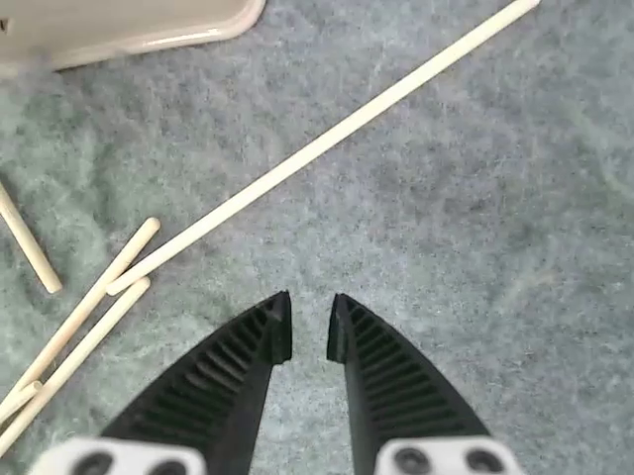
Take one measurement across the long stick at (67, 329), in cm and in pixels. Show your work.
True size ≈ 9.5 cm
Edge pixels: (18, 391), (156, 219)
Apparent size = sqrt((156 - 18)^2 + (391 - 219)^2) = 221 px
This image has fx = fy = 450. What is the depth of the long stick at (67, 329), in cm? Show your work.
Distance from the camera = focal length * true size / apparent size = 450 * 9.5 / 221 = 19.3 cm
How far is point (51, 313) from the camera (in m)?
0.19
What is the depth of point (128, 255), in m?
0.18
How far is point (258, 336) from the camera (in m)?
0.11
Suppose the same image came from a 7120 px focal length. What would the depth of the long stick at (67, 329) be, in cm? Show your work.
Distance from the camera = focal length * true size / apparent size = 7120 * 9.5 / 221 = 306.1 cm
